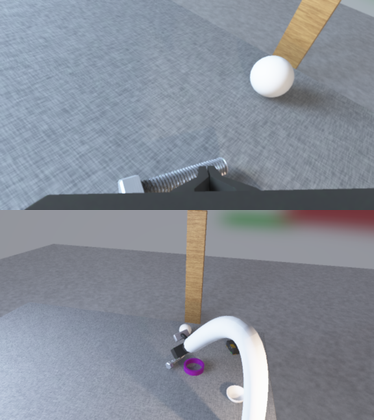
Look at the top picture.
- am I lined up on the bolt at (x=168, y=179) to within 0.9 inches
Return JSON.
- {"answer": false}
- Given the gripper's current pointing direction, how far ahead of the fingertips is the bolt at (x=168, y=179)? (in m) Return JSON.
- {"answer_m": 0.087}
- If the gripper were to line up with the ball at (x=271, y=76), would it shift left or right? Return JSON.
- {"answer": "right"}
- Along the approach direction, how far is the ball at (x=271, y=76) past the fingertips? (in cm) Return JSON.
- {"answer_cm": 20.9}
